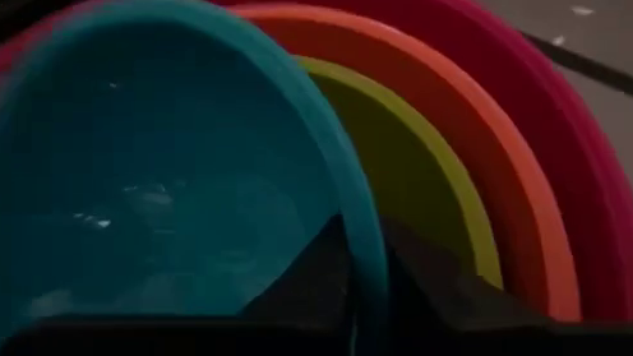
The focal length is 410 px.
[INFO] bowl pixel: (216,216)
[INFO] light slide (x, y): not in frame
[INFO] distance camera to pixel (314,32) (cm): 17
